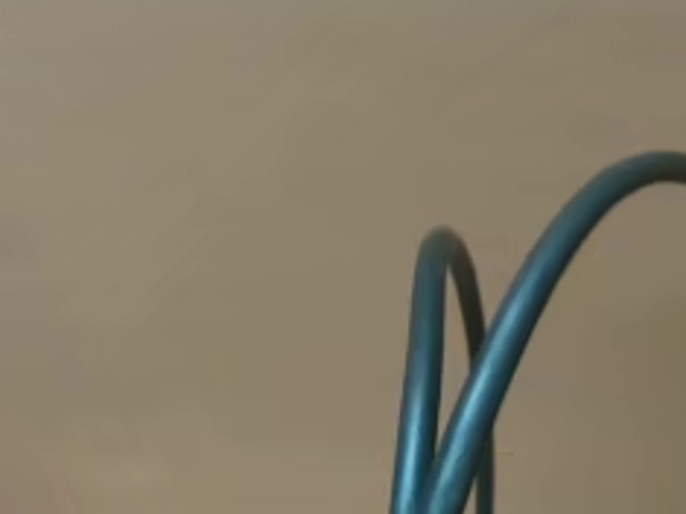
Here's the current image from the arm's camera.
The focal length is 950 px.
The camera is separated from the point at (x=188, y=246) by 47.8 centimeters.
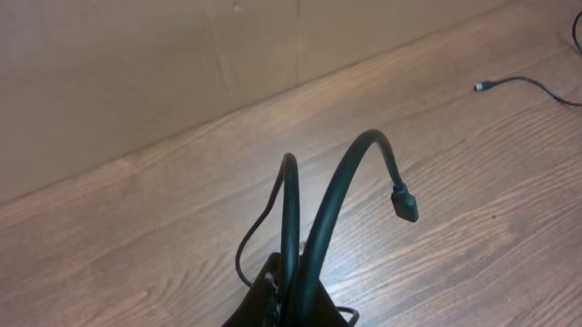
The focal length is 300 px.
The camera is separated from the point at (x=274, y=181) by 54.8 centimeters.
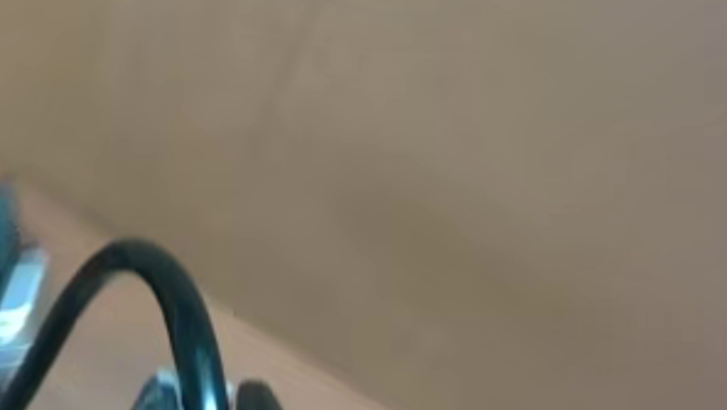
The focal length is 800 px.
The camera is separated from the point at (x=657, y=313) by 58.8 centimeters.
